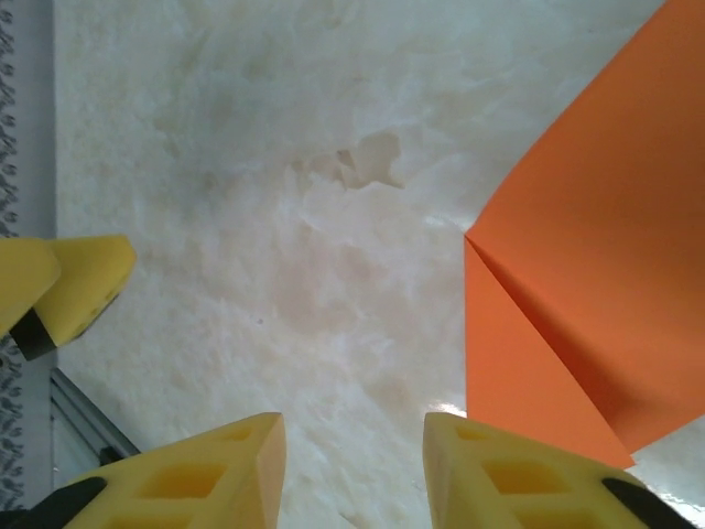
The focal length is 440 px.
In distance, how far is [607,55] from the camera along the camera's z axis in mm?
146

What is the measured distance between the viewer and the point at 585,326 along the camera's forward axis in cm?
15.0

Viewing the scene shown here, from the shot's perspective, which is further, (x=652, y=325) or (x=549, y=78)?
(x=549, y=78)

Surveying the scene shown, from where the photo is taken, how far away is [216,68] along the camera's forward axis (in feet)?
0.98

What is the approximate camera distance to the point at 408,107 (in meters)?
0.20

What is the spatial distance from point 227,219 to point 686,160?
251mm

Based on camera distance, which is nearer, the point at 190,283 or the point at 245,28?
the point at 245,28

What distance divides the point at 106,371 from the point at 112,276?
0.32m

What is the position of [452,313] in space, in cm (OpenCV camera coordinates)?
(4.3, 1.9, 18.9)

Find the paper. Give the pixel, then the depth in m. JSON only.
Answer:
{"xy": [595, 276], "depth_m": 0.148}

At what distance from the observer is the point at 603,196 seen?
14.7 centimetres

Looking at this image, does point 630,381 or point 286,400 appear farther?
point 286,400

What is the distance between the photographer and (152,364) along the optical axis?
15.19 inches

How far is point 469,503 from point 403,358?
148 millimetres

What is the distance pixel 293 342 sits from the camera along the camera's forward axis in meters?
0.26

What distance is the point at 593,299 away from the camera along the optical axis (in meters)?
0.15

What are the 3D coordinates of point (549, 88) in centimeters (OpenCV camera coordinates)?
(7.3, -6.7, 15.9)

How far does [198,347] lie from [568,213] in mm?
276
